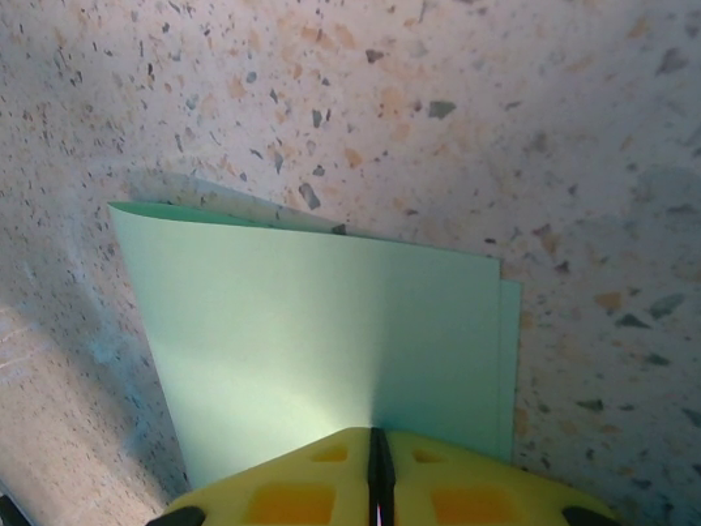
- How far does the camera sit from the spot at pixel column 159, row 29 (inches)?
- Measured from the camera, the spot at pixel column 159, row 29 is 3.7 inches away.
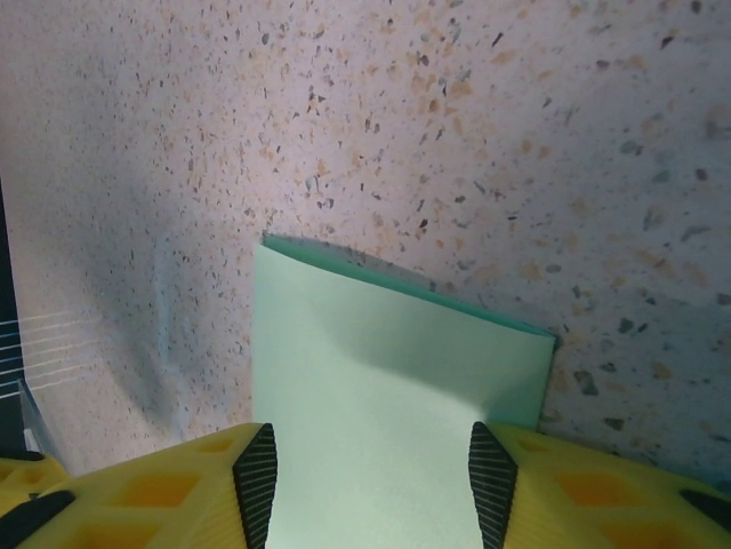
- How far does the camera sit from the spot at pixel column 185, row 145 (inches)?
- Measured from the camera, the spot at pixel column 185, row 145 is 6.8 inches away.
